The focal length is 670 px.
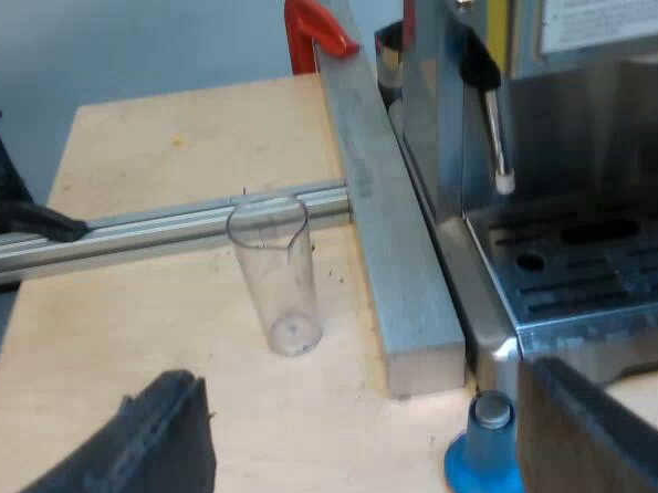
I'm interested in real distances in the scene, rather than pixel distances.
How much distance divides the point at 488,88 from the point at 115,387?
0.323 metres

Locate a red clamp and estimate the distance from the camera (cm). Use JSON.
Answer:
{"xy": [316, 25], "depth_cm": 74.1}

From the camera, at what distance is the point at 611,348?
1.318ft

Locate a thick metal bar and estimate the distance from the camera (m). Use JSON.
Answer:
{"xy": [383, 226], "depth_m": 0.496}

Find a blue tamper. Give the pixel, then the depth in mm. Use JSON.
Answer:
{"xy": [488, 469], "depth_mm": 368}

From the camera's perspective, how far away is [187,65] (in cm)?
94.0

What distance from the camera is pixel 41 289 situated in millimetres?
561

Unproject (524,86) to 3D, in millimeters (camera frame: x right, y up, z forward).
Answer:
(126, 103, 434)

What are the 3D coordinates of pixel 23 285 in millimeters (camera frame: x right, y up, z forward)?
(-253, -33, 567)

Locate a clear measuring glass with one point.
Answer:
(278, 275)

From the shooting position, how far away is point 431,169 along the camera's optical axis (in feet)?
1.609

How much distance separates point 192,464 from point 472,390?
1.179 ft

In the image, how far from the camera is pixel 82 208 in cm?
63.9

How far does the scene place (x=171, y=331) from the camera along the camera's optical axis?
51.0cm

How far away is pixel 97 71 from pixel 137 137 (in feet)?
0.899

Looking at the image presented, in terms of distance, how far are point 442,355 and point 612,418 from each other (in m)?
0.330

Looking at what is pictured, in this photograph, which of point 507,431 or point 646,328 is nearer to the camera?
point 507,431

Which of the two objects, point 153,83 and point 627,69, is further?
point 153,83

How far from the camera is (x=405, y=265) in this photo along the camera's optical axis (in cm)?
46.2

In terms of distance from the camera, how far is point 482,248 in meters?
0.459

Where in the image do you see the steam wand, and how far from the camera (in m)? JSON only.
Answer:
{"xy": [495, 126], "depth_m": 0.440}

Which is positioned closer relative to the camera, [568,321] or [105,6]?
[568,321]
